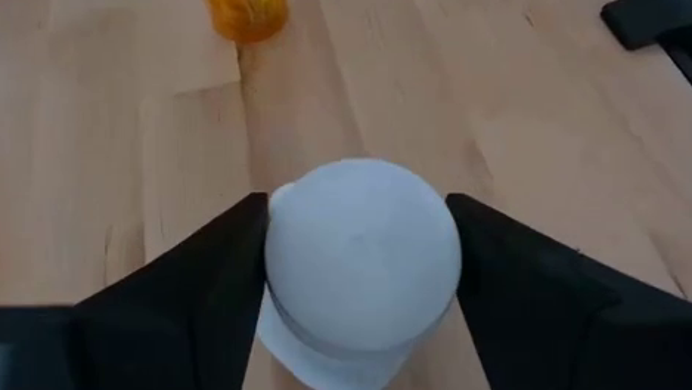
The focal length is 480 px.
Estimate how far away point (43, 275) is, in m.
0.18
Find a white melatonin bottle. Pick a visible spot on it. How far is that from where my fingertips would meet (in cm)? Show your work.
Where the fingertips would meet: pixel (365, 220), depth ≈ 11.0 cm
White melatonin bottle: pixel (357, 265), depth ≈ 8.8 cm
Ahead = object depth - fingertip depth = 8.8 - 11.0 = -2.2 cm
Right of the fingertips ≈ -0.3 cm
Down from the fingertips ≈ 0.5 cm
Distance = sqrt(ahead^2 + right^2 + down^2) = sqrt((-2.2)^2 + (-0.3)^2 + 0.5^2) = 2.3 cm
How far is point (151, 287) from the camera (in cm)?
6.4
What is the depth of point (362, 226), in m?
0.09
